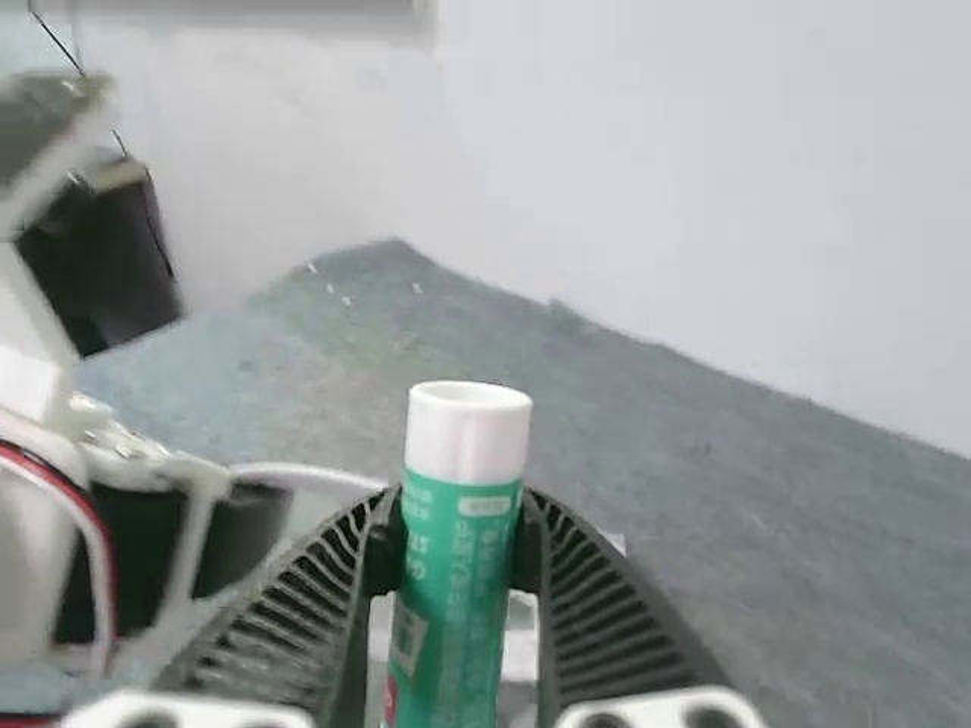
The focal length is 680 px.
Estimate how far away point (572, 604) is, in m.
0.095
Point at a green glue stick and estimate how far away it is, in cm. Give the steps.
Pixel: (457, 531)
Endpoints: (405, 552), (511, 562)
Apparent size = √((511 - 405)² + (562 - 552)²) = 106 px
Physical size ≈ 1.8 cm
Depth = focal length · physical size / apparent size = 680 · 1.8 / 106 = 11.5 cm
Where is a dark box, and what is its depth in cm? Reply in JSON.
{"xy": [106, 244], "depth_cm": 124.0}
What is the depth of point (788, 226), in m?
0.465
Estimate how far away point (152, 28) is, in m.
0.931
